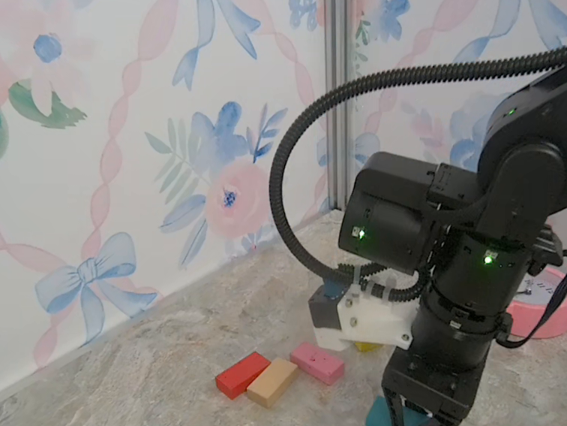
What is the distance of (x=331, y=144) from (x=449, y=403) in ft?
2.240

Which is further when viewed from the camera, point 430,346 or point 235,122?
point 235,122

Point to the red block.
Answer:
(243, 373)

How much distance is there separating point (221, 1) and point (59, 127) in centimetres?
28.7

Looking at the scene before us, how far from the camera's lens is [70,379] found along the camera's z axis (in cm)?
58.0

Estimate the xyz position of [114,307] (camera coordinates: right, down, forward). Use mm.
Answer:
(-238, 127, 692)

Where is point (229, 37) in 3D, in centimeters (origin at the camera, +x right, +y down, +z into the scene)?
(-7.9, -23.2, 76.8)

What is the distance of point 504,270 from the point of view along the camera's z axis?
12.73 inches

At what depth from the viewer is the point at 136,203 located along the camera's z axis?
2.285ft

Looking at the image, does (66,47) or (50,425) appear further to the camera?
(66,47)

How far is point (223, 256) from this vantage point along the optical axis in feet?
2.728

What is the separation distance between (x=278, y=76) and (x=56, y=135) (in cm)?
38.0

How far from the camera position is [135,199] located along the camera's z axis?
0.695 m

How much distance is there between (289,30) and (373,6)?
138 mm

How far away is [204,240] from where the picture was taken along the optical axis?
795 millimetres

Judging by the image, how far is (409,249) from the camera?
340mm

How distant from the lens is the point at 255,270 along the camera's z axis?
0.774 metres

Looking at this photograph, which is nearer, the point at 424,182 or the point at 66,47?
the point at 424,182
